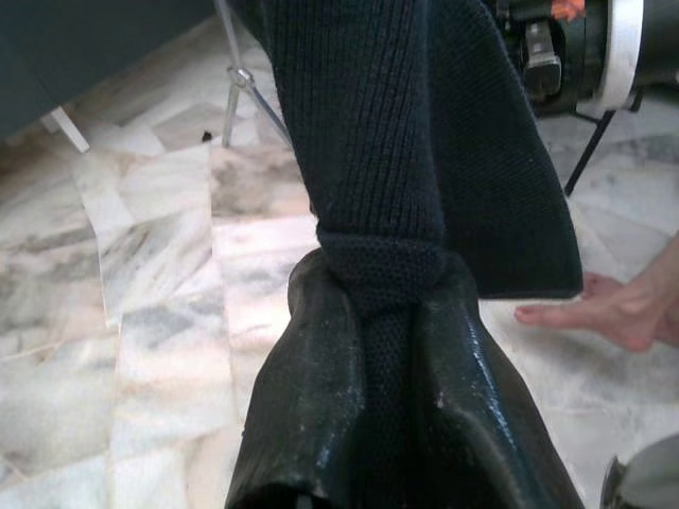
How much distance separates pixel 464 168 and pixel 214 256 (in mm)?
1053

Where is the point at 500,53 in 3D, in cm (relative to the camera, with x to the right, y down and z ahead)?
(3.4, -4.4, 9.3)

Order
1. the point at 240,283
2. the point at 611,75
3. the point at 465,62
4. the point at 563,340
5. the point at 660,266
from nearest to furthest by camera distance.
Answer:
1. the point at 465,62
2. the point at 611,75
3. the point at 660,266
4. the point at 563,340
5. the point at 240,283

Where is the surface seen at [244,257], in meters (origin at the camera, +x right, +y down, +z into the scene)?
(-0.248, 0.002, 1.086)

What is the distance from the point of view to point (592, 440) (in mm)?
759

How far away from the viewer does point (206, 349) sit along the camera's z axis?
946 mm

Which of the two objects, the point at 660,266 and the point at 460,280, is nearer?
the point at 460,280

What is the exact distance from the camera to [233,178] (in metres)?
1.266

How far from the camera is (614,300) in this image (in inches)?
28.08

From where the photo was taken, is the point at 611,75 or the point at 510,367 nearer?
the point at 510,367

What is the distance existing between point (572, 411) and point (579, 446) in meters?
0.061

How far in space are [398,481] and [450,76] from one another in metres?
0.084

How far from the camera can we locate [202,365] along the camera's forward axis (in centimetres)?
92.5

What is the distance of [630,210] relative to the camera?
1038 mm

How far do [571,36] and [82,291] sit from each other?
3.965ft

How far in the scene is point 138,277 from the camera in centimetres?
109.0

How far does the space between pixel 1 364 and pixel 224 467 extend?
0.625 meters

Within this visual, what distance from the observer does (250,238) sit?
1.119m

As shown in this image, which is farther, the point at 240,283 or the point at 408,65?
the point at 240,283

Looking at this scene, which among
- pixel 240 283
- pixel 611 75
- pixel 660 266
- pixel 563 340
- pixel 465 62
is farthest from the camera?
pixel 240 283

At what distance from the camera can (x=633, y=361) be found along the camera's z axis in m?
0.824

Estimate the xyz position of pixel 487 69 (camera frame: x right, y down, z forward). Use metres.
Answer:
(0.032, -0.042, 0.095)

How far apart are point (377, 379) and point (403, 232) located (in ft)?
0.079
